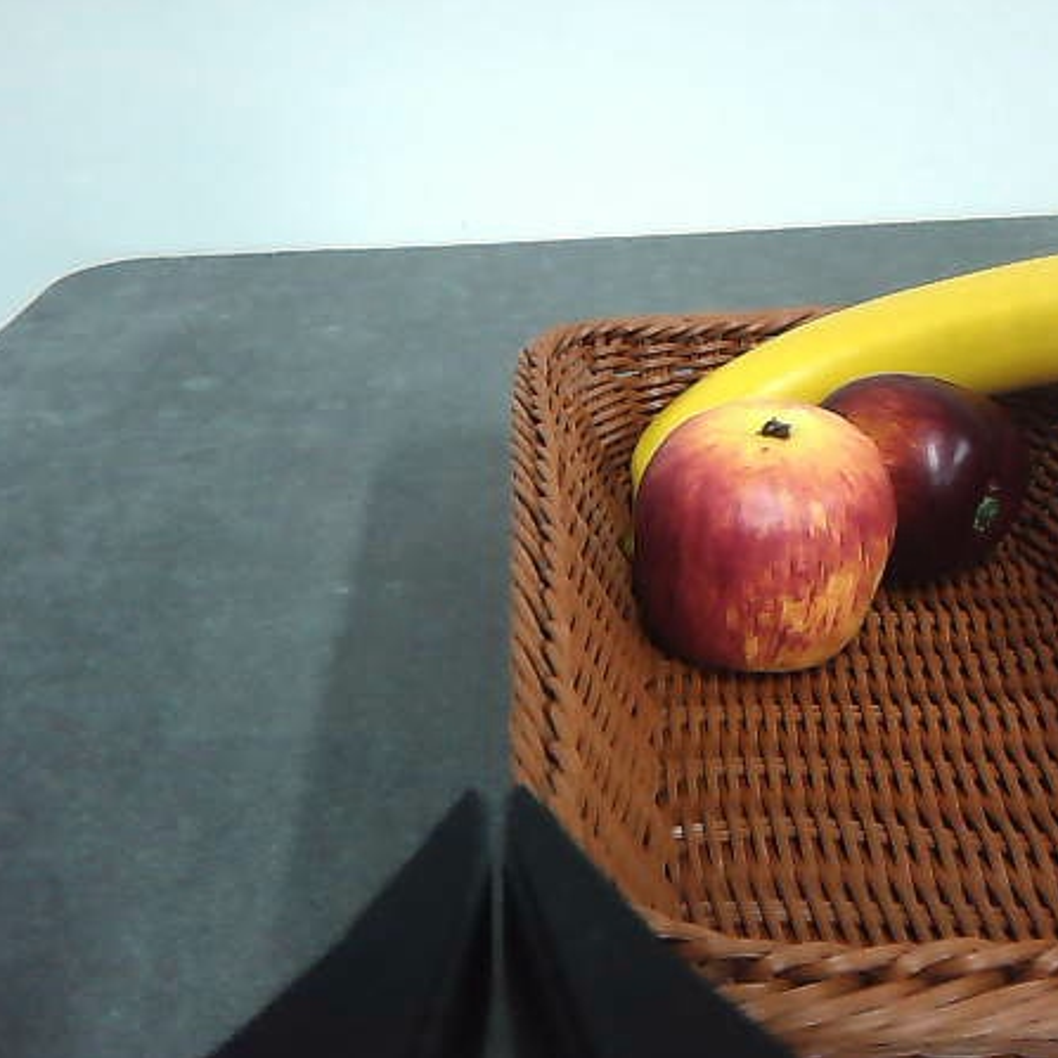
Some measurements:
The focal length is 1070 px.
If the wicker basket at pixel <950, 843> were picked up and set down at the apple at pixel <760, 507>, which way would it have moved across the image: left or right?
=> left
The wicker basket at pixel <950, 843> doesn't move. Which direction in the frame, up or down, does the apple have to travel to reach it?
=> down
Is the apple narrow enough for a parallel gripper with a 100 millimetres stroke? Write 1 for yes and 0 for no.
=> 1
